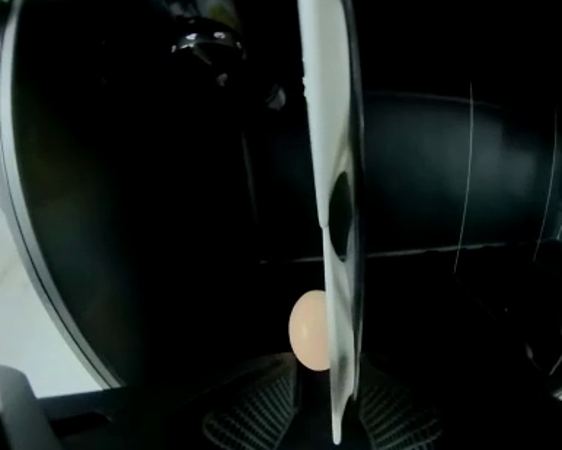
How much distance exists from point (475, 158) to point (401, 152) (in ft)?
0.431

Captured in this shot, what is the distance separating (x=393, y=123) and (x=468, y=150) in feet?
0.432

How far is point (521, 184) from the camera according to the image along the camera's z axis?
250 millimetres

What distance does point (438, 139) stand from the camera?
26.6cm

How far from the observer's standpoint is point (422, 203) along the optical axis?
0.304 m

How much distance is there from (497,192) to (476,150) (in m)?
0.091

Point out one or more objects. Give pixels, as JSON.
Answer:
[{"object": "egg plate", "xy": [338, 169]}]

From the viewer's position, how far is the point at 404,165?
0.956 feet

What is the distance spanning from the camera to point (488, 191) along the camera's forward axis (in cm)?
27.2

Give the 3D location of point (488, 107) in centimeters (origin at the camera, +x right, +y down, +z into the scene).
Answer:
(30.7, -19.7, 22.9)

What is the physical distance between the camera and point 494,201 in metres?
0.274

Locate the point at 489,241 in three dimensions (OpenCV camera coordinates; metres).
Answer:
(0.381, 0.021, 0.293)

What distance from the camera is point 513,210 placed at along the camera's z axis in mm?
268

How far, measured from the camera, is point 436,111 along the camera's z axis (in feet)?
0.834
